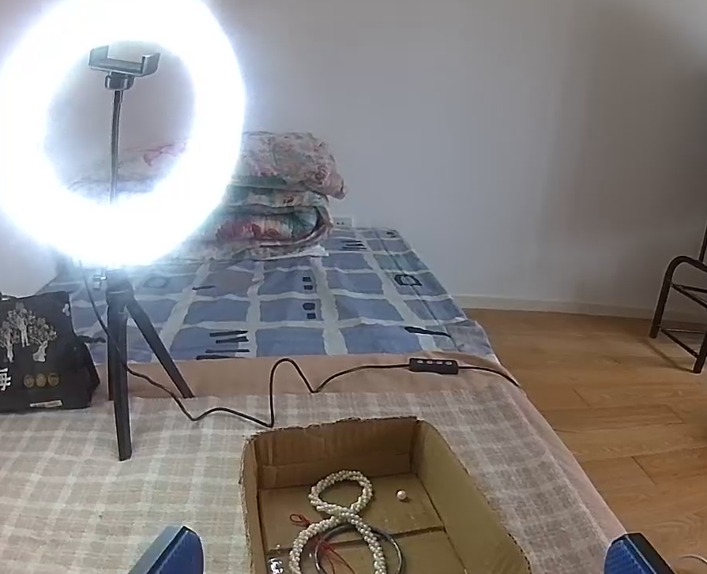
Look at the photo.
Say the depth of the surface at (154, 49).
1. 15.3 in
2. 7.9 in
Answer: 1
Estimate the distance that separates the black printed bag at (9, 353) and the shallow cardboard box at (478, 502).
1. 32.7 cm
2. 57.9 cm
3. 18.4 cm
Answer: 2
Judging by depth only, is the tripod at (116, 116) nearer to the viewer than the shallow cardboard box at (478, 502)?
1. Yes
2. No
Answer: 2
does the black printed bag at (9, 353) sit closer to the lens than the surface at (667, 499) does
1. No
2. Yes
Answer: 2
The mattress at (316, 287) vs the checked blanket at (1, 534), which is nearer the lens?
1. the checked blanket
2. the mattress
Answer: 1
